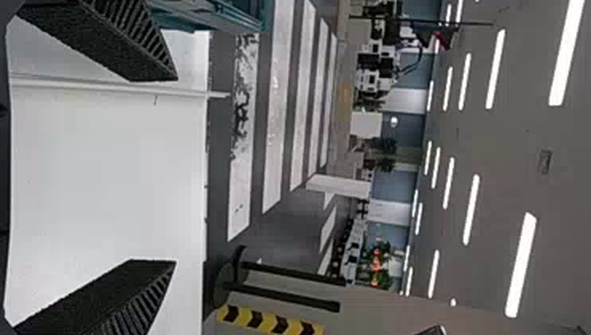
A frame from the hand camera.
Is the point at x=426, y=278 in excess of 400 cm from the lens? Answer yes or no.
Yes.
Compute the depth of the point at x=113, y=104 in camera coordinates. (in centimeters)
The camera is 41.0 cm from the point at x=113, y=104.
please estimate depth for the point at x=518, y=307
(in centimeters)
Close to 365.9 cm.
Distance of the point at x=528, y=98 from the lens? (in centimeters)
It's roughly 421.9 cm from the lens.
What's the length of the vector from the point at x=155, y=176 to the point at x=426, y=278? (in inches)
Estimated: 393.6 in.
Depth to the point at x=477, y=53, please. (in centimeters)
That's 711.3 cm.
